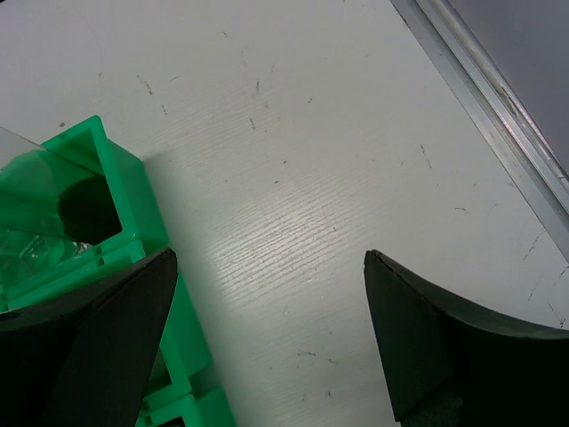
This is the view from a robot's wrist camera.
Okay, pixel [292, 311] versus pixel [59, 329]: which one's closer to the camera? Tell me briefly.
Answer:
Comparing how far pixel [292, 311] and pixel [59, 329] are from the camera, the nearer is pixel [59, 329].
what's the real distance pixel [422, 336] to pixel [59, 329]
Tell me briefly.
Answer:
In the real scene, pixel [422, 336] and pixel [59, 329] are separated by 8 cm, point to point.
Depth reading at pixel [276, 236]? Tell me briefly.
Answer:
Pixel [276, 236] appears at a camera distance of 33 cm.
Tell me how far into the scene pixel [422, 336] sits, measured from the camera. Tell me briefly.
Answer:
The distance between the lens and pixel [422, 336] is 9 cm.
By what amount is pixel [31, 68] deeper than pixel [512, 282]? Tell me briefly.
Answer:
With pixel [512, 282] set to zero depth, pixel [31, 68] sits at 13 cm.
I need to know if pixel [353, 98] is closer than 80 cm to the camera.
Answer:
Yes.
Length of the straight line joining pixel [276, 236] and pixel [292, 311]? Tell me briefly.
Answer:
Pixel [276, 236] and pixel [292, 311] are 7 cm apart.
